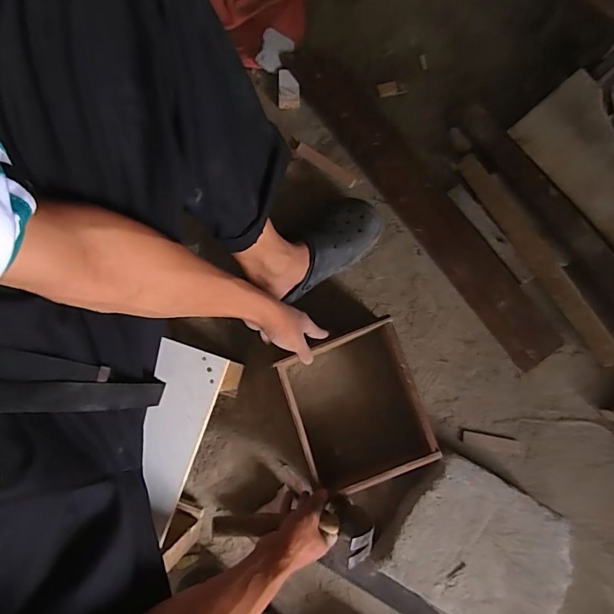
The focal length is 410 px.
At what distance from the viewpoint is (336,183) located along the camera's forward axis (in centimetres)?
76.0

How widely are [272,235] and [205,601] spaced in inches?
16.61

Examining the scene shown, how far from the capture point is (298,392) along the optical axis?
71.1cm

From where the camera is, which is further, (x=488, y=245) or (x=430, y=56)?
(x=430, y=56)

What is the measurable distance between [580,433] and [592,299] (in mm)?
229

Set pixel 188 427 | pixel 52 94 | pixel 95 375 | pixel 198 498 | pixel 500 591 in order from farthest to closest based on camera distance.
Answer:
pixel 198 498, pixel 500 591, pixel 188 427, pixel 95 375, pixel 52 94

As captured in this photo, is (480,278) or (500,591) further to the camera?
(480,278)

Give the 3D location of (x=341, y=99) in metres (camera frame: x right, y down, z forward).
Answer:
(0.066, -0.394, 0.782)

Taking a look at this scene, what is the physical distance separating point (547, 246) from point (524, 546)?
471 mm

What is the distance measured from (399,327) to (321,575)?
421 mm

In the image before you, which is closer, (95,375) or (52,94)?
(52,94)

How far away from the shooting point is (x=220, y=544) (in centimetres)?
66.4

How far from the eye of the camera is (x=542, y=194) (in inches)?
28.09

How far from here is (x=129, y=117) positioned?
0.32 m

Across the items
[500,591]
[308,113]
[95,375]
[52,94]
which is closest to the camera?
[52,94]

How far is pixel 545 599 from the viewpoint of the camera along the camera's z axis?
58.1cm

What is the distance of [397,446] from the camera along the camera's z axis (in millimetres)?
673

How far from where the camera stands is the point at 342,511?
58.2 cm

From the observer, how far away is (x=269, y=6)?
32.04 inches

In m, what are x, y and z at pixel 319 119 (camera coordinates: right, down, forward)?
(0.024, -0.362, 0.791)

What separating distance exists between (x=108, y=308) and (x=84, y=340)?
45 mm

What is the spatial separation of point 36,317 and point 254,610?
0.35 meters

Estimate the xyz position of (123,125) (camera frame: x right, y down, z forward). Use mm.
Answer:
(-146, -145, 326)
